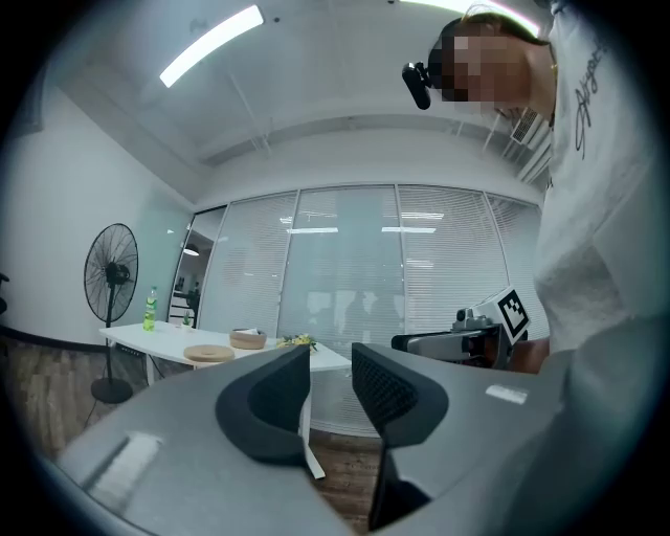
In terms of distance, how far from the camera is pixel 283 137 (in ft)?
6.63

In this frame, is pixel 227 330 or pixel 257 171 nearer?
pixel 227 330

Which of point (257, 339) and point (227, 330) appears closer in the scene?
point (257, 339)

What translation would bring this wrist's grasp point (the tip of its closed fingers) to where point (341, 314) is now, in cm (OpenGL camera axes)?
(4.0, -33.3, -114.6)

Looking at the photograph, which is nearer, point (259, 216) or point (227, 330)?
point (227, 330)

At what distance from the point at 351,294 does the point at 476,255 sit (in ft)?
4.06

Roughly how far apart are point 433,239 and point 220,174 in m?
3.37

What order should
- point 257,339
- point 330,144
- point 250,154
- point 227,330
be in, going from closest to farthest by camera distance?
point 257,339, point 227,330, point 330,144, point 250,154

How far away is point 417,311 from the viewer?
1158 millimetres

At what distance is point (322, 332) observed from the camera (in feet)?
4.07

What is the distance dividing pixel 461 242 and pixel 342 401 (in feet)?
5.74

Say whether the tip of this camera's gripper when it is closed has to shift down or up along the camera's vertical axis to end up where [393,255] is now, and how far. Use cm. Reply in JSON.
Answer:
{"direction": "up", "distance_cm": 15.3}

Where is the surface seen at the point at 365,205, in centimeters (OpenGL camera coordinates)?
(30.0, 62.0, -150.6)

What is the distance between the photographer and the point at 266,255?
1.54 meters

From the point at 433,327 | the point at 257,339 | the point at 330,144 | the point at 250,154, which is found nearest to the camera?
the point at 257,339

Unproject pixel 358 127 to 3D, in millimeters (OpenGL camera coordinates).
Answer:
(338, 2095, -1881)

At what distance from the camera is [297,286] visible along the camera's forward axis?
1384 millimetres

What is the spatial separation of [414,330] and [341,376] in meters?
0.68

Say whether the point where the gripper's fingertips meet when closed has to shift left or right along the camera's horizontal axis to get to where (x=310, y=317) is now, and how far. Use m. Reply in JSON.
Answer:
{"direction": "left", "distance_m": 0.223}

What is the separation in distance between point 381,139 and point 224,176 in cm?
253.9

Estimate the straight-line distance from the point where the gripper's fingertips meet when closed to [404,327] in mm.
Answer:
1237

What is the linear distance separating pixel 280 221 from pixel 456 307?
6.218ft

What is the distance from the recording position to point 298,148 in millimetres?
1962

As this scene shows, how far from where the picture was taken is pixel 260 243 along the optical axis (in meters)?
1.60

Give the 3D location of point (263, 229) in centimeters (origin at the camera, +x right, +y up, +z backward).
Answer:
(-81.0, 42.1, -164.6)

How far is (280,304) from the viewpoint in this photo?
136.2 cm

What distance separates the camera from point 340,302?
1286mm
